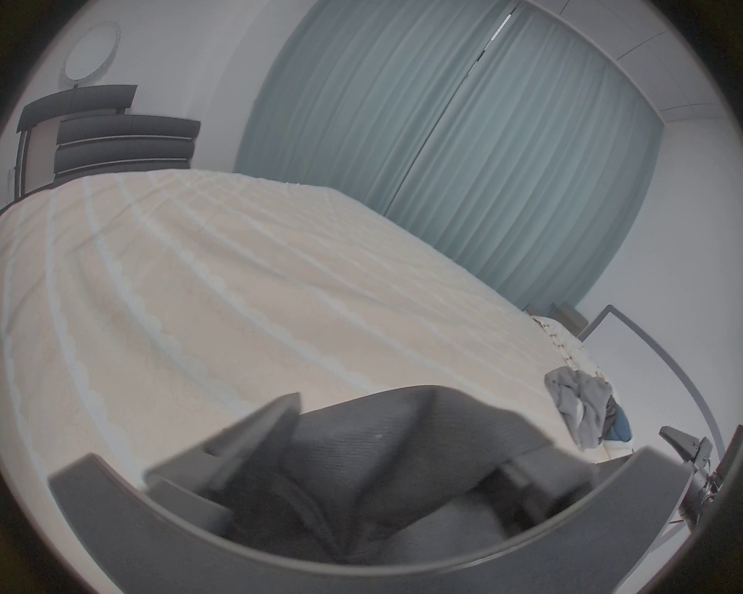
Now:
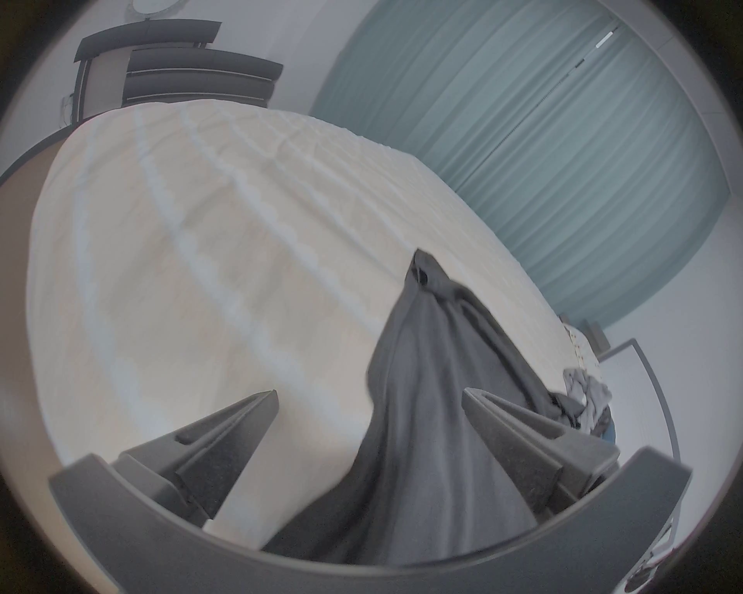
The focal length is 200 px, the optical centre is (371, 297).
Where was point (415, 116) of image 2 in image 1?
[331, 150]
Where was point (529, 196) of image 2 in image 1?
[459, 200]
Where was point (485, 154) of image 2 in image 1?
[406, 170]
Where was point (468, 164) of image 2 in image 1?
[391, 184]
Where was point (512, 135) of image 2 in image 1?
[428, 144]
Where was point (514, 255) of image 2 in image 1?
[461, 262]
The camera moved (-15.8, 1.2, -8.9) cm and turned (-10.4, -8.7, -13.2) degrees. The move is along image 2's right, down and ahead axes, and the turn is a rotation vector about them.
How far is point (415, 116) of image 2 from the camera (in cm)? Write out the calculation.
Match in image 1: (331, 150)
Lens distortion: too large to triangulate
Estimated depth ~ 114.2 cm
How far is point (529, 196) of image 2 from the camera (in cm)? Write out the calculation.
Match in image 1: (459, 200)
Lens distortion: too large to triangulate
Estimated depth ~ 103.4 cm
